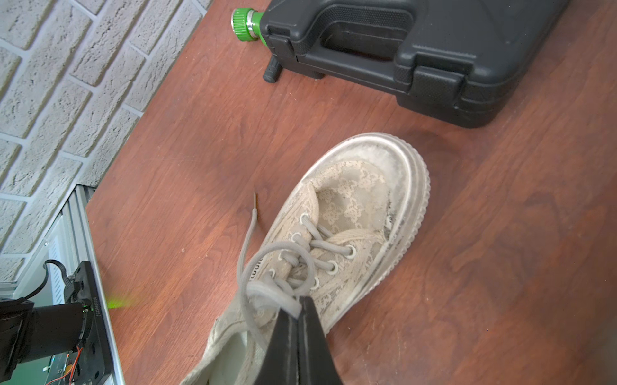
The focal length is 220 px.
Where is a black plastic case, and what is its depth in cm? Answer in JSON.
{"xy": [446, 54], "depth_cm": 13.1}
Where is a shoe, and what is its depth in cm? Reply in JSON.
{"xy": [344, 230], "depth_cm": 15.9}
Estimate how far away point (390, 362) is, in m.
0.16
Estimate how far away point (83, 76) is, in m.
0.42
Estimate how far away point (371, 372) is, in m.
0.16
